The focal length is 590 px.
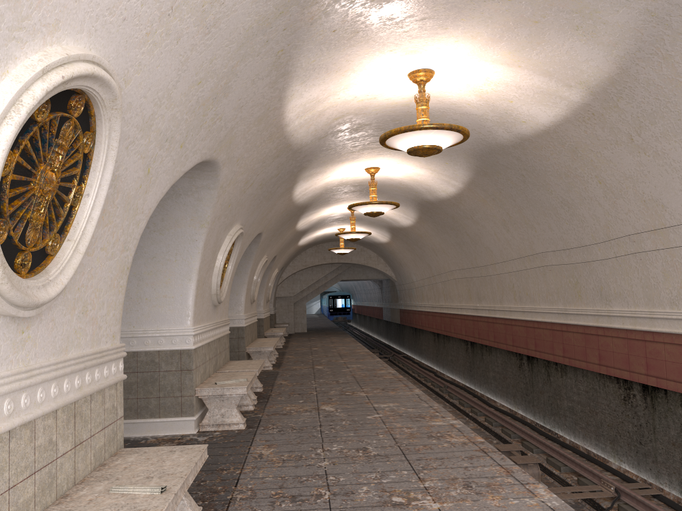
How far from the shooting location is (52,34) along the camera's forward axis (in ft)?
7.67

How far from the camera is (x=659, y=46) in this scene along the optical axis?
496cm

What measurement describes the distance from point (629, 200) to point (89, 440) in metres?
6.32

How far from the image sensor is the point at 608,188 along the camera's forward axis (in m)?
7.31

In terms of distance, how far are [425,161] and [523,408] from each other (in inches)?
214

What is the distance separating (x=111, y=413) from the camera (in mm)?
3985

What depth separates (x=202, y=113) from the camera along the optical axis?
14.7ft

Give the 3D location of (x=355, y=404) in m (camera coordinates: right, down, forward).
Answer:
(0.21, 2.11, 8.39)

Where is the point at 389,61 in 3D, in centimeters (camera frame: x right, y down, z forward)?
(51, -203, 619)

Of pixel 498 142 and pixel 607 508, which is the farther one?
pixel 498 142

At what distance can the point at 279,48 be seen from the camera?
469cm

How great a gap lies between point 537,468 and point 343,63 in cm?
596

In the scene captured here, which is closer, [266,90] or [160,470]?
[160,470]

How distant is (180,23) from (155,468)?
8.59 ft

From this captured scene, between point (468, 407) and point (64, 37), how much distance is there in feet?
40.3

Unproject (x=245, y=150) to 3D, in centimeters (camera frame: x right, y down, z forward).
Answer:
(-102, -112, 630)

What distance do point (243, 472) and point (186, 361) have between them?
2068 mm

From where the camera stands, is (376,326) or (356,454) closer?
(356,454)

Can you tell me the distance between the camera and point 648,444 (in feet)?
25.0

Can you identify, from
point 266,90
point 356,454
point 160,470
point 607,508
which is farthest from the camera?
point 607,508

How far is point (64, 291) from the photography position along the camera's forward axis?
10.5ft

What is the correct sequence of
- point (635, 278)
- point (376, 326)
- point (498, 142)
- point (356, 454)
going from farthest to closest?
point (376, 326) > point (498, 142) > point (635, 278) > point (356, 454)

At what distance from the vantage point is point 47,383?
9.89 feet
